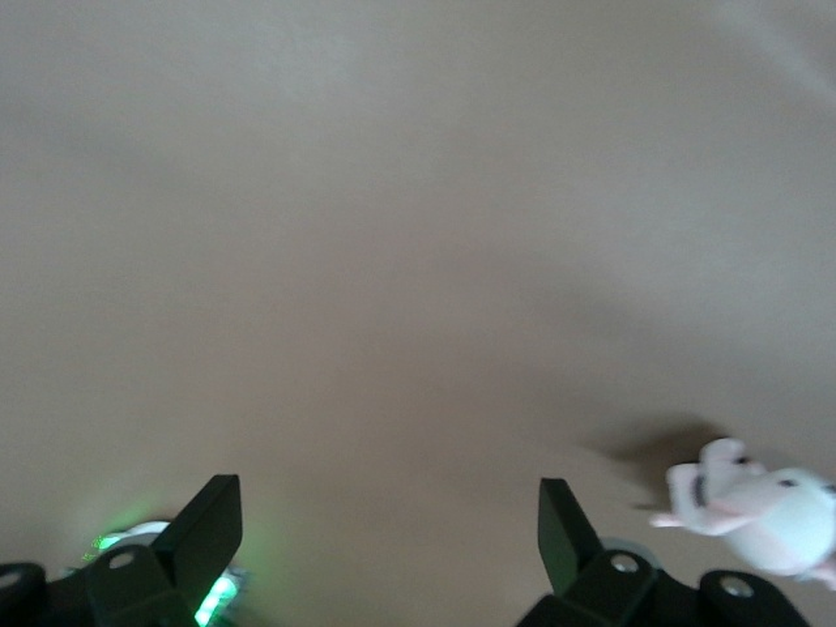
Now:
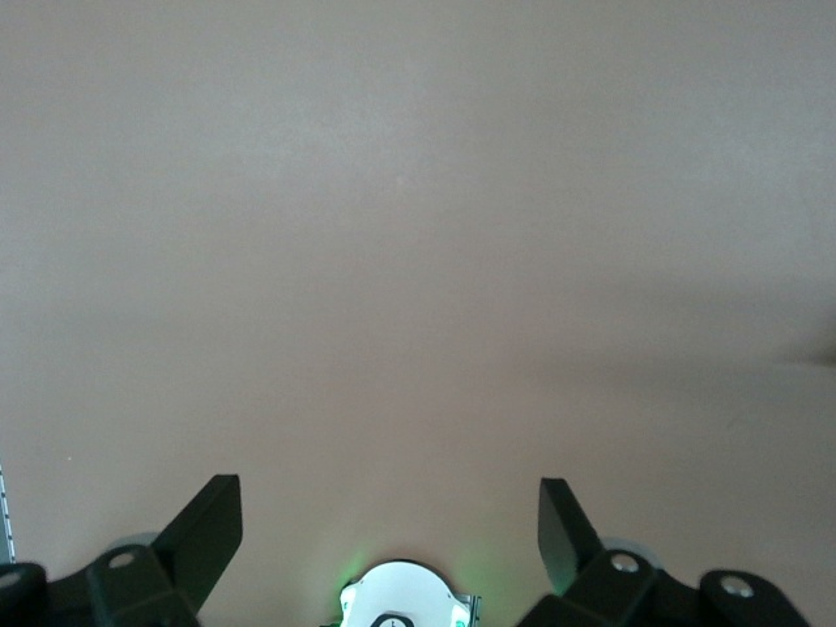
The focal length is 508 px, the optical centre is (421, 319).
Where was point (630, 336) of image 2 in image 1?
[462, 383]
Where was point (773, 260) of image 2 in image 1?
[603, 359]
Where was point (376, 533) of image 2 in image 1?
[163, 491]
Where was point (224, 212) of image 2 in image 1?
[82, 110]
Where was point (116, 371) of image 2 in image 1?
out of view
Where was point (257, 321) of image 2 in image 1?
[91, 244]
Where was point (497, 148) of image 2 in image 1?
[398, 162]
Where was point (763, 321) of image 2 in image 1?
[576, 407]
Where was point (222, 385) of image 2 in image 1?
[30, 297]
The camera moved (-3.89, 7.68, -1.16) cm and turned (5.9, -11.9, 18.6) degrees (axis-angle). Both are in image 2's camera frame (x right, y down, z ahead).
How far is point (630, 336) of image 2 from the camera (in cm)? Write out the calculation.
In image 1: (462, 383)
Lens distortion: small
Without the rotation = (462, 383) rotated by (-5.9, 11.9, -18.6) degrees = (600, 405)
Disparity in y = 405 − 336 = 69 px
Pixels from centre = 405 − 319 = 86 px
Depth = (focal length × move down − pixels from centre × move ahead) / disparity = (508 × 7.68 − 86 × (-1.16)) / 69 = (3901.44 − (-99.76)) / 69 = 4001.2 / 69 = 58.0 cm
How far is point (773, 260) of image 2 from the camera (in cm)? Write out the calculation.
In image 1: (603, 359)
Lens distortion: small
Without the rotation = (603, 359) rotated by (-5.9, 11.9, -18.6) degrees = (747, 333)
Disparity in y = 333 − 260 = 73 px
Pixels from centre = 333 − 319 = 14 px
Depth = (focal length × move down − pixels from centre × move ahead) / disparity = (508 × 7.68 − 14 × (-1.16)) / 73 = (3901.44 − (-16.24)) / 73 = 3917.68 / 73 = 53.7 cm
